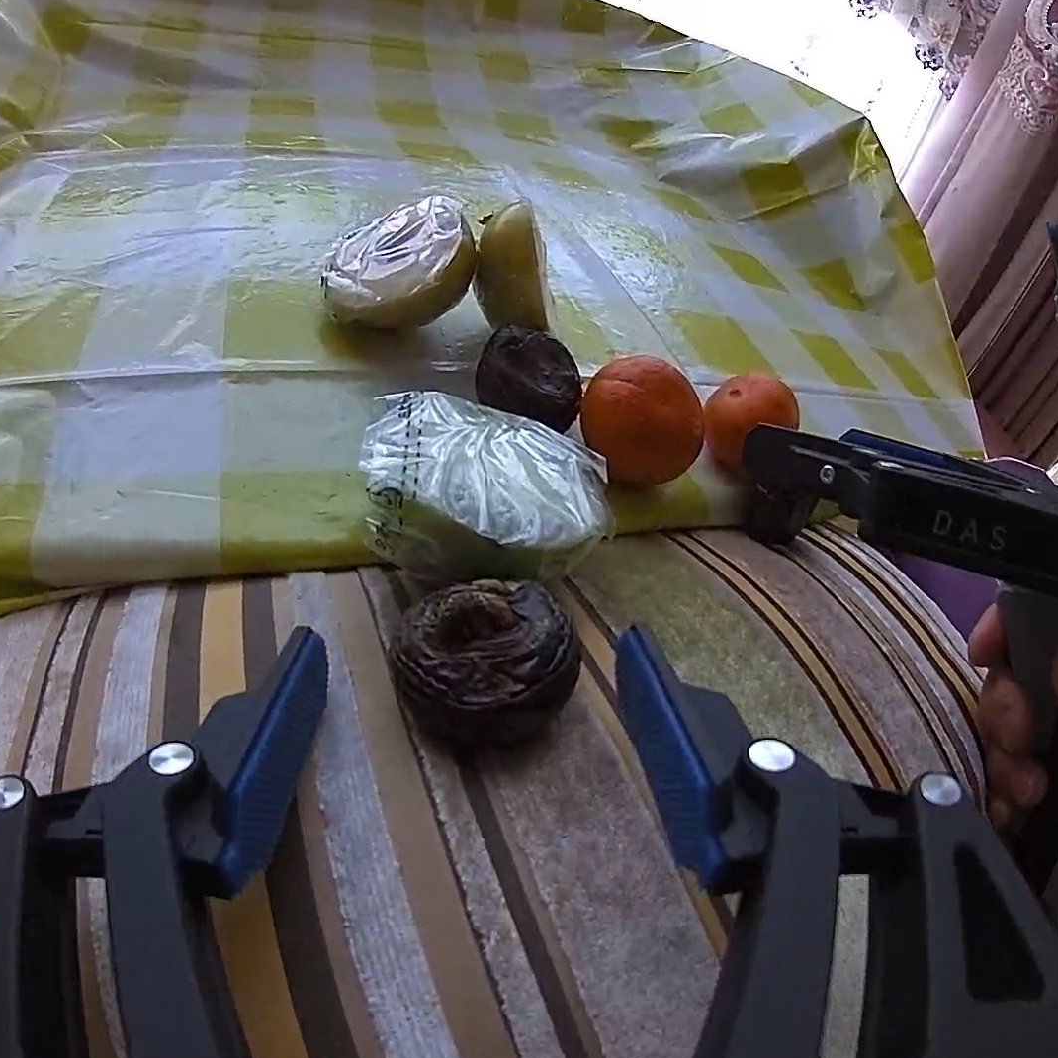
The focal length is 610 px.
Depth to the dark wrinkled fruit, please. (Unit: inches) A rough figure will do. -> Somewhere near 4 inches.
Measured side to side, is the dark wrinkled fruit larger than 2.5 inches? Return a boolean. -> false
